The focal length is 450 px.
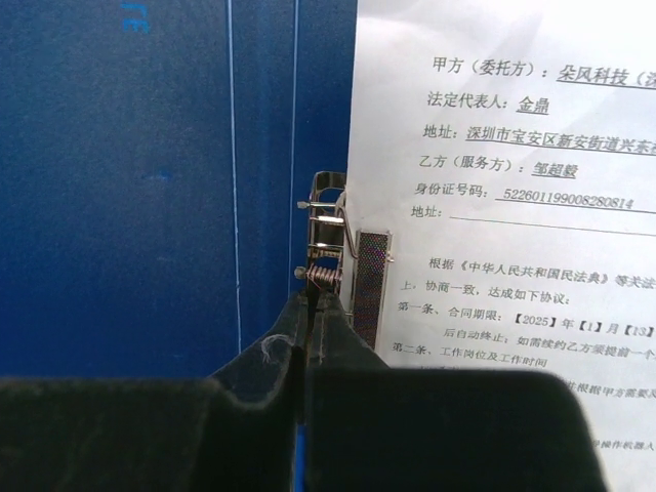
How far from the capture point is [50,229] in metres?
0.167

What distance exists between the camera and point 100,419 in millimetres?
31

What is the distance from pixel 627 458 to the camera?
0.171 metres

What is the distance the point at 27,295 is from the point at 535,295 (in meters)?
0.194

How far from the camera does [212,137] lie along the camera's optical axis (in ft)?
0.503

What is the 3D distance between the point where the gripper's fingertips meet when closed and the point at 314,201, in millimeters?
35

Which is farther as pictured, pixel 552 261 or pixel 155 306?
pixel 155 306

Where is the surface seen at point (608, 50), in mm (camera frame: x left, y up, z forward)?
(-85, 59, 131)

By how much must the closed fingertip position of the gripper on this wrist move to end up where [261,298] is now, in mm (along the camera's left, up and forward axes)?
(21, -1, 21)

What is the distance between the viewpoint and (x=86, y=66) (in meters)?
0.149

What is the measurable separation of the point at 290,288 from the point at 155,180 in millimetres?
62

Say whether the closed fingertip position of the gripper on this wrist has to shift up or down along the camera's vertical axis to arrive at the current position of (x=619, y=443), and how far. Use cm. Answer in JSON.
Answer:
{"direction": "down", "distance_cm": 5.8}

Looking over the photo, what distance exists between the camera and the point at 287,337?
0.099 m

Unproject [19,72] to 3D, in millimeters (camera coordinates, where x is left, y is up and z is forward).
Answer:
(104, 58, 151)

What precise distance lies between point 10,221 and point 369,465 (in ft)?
0.608

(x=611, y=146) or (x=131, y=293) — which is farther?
(x=131, y=293)

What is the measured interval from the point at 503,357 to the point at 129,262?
145mm

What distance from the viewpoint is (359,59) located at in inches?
5.58

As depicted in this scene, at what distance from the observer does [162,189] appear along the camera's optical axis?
0.524 ft

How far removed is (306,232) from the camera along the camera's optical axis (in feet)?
0.528

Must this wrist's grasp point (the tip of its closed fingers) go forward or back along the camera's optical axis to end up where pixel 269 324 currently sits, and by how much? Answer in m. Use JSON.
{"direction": "forward", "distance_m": 0.024}

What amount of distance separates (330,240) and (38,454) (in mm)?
124

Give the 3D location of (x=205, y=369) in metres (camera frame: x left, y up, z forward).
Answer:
(0.050, -0.050, 0.181)

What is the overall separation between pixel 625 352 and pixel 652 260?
35 millimetres

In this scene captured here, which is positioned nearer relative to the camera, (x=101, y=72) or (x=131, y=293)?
(x=101, y=72)
